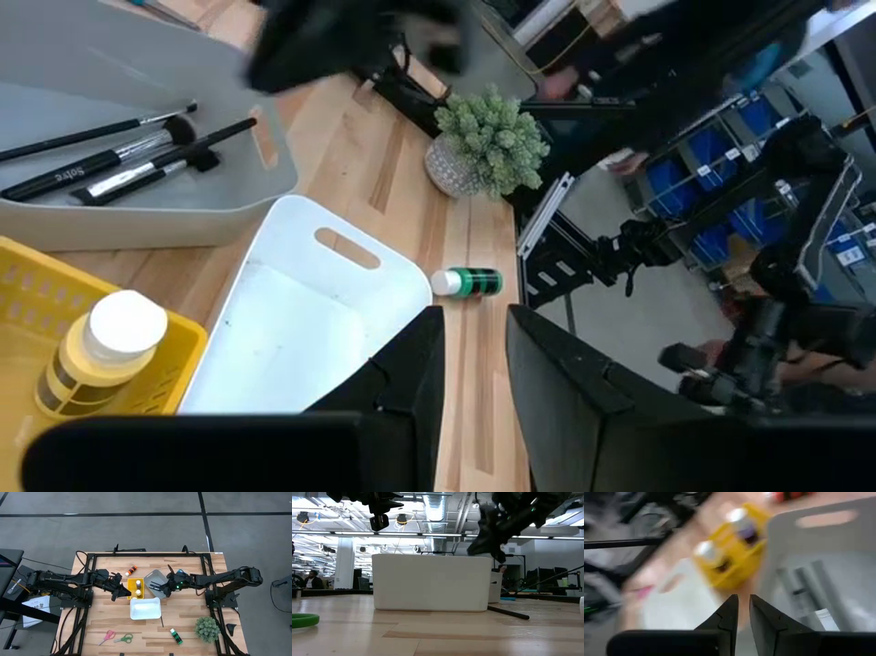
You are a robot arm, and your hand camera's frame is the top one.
the brushes at [130, 148] depth from viewpoint:
31.4 cm
more distant of the surface at [322, 61] / the surface at [542, 154]:
The surface at [542, 154]
sensor-to-surface at [242, 354] distance:
30.8 cm
more distant of the surface at [171, 148] / the surface at [743, 131]:
The surface at [743, 131]
